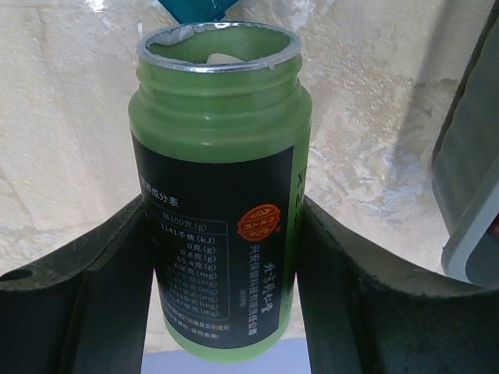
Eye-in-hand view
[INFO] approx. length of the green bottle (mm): 106
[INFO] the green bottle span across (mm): 45
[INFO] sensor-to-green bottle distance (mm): 88
